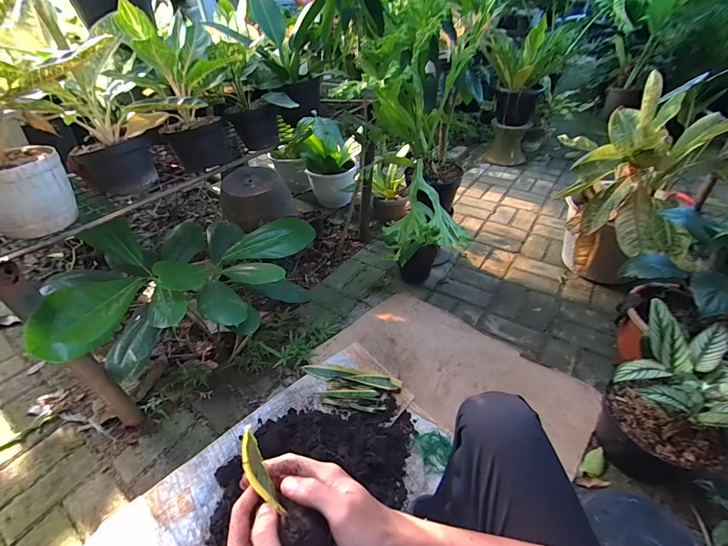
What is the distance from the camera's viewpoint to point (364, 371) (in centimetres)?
100.1

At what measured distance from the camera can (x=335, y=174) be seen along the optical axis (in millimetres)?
1745

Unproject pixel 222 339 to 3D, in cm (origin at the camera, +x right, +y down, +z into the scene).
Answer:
(-47.8, 22.5, 113.7)

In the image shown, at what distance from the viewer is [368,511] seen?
30.5 centimetres

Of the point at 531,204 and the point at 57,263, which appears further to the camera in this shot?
the point at 531,204

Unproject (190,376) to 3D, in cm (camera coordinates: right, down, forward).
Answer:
(-50.4, 30.2, 97.6)

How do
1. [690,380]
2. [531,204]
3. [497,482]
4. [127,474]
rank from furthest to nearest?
[531,204], [127,474], [690,380], [497,482]

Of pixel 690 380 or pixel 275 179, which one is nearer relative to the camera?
pixel 690 380

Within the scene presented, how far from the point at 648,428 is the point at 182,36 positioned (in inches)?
52.76

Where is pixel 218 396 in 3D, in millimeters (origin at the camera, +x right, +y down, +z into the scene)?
(-426, 363, 985)

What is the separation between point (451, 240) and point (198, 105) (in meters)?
0.74

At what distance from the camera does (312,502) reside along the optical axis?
292 millimetres

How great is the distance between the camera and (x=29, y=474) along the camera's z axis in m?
0.85

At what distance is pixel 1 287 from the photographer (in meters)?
0.57

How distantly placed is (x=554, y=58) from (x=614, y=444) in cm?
235.4

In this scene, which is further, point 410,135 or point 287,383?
point 410,135

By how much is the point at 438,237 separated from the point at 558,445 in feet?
2.08

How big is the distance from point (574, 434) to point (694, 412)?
0.936 feet

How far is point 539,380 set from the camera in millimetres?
980

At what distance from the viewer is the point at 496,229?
1.68 meters

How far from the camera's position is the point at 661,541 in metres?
0.66

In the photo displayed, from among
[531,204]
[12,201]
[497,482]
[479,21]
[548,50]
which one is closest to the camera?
[497,482]

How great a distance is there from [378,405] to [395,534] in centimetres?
63.8
